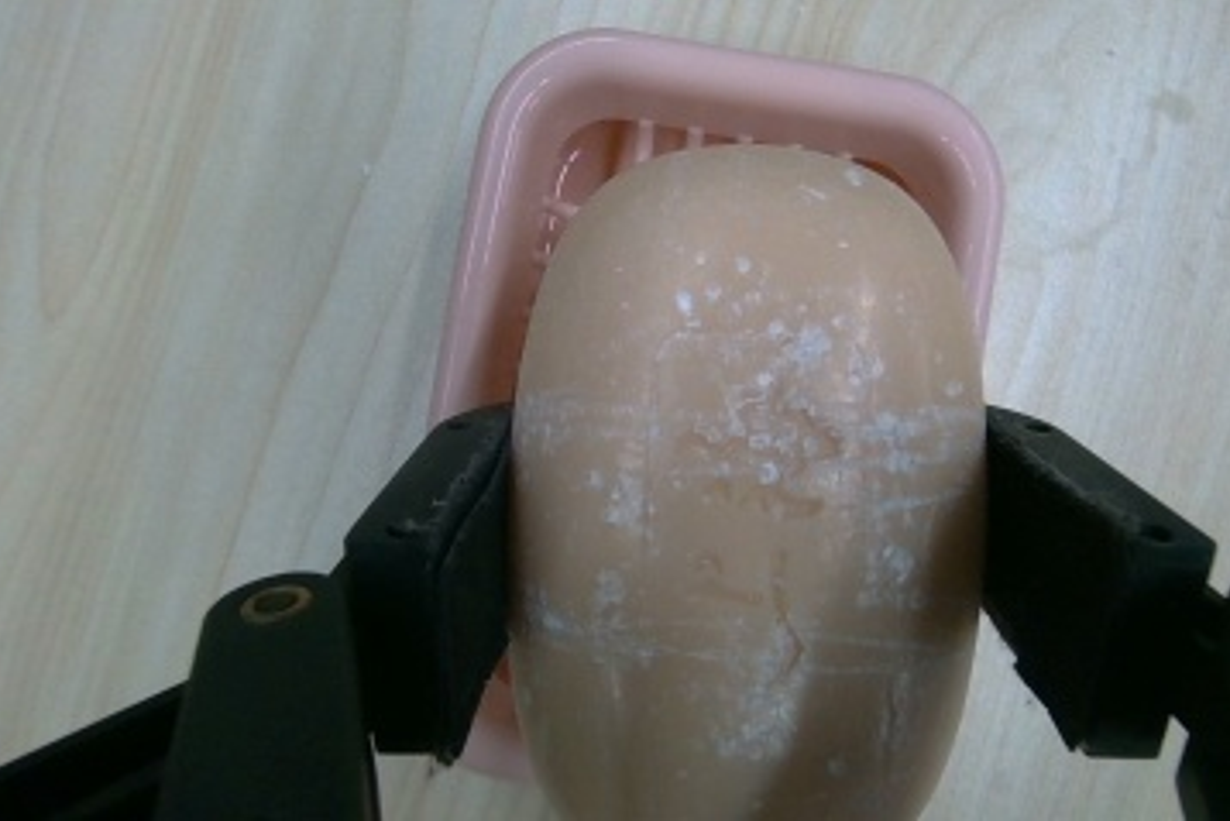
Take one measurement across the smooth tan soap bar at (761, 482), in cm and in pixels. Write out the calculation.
Actual span ~ 5.2 cm
Opposite edges: (513, 482), (980, 482)
Span in the image = 980 - 513 = 467 px
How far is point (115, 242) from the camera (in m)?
0.15
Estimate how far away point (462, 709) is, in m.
0.07
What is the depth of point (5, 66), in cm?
15.2
